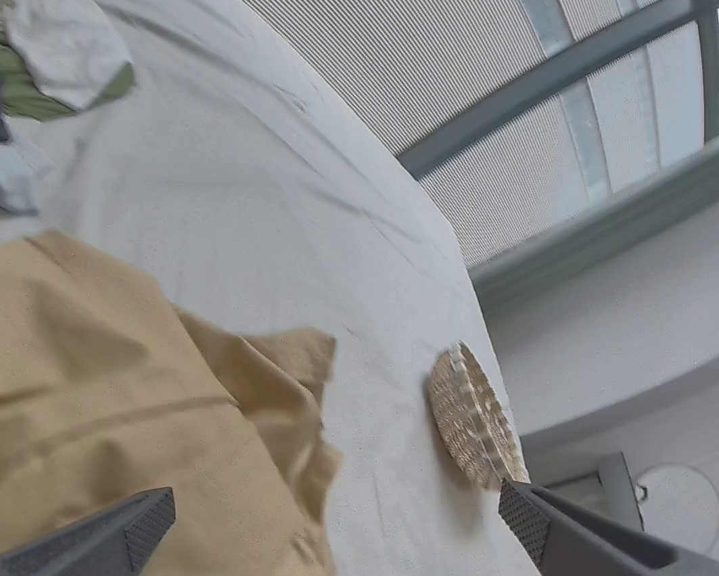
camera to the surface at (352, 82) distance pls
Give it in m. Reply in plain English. Looks like 1.228 m.
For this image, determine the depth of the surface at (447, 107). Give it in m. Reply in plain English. Looks like 1.360 m.
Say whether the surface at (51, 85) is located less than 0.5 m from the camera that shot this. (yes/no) yes
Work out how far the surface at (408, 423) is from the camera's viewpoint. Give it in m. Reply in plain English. I'd say 0.475 m.
